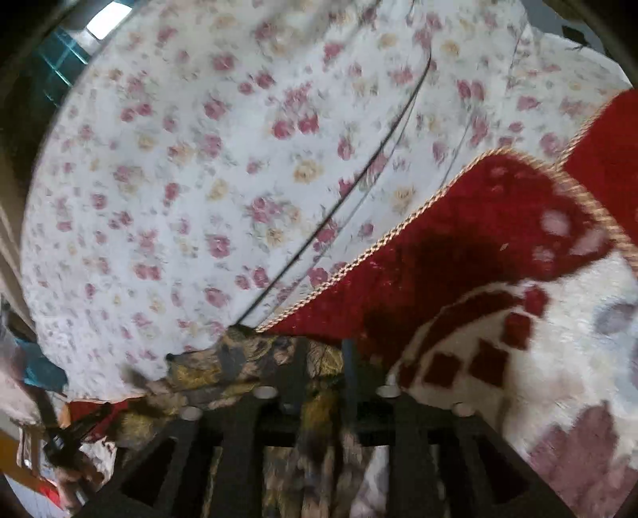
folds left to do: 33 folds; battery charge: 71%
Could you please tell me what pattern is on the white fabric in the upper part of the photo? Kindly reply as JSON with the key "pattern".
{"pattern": "floral"}
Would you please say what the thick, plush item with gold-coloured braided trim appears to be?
It appears to be a plush blanket.
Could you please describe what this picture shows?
A dark gripper is held over a bed-like surface with a white sheet printed with pink flowers, a red and cream plush blanket with gold-coloured trim, and a piece of camouflage-patterned fabric.
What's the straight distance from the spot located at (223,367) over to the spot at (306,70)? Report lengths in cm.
I get 35.5 centimetres.
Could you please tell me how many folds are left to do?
33 folds
